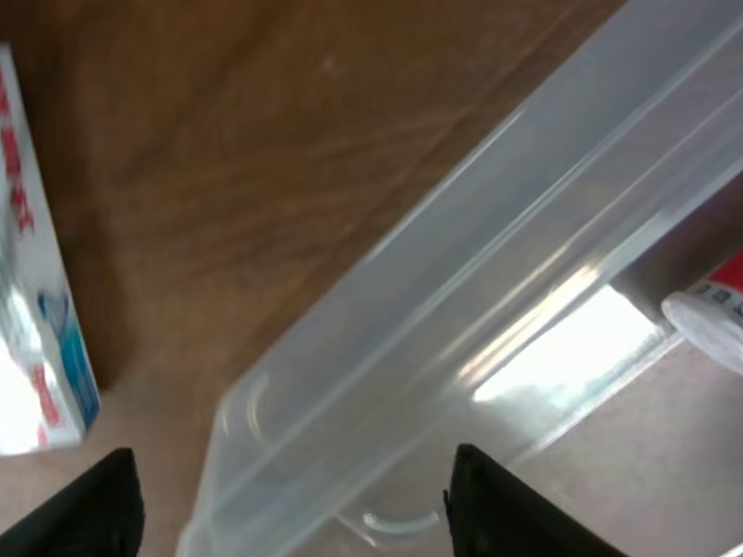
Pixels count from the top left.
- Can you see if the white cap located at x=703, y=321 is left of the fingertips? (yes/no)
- No
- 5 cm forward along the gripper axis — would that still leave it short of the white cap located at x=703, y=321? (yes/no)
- Yes
